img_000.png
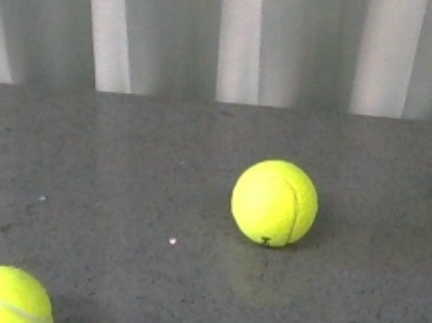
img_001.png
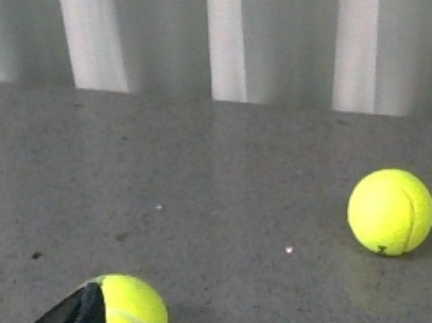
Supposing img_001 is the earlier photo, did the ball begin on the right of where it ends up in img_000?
Yes
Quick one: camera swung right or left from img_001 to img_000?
Right
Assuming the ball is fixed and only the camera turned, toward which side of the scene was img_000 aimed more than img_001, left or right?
Right
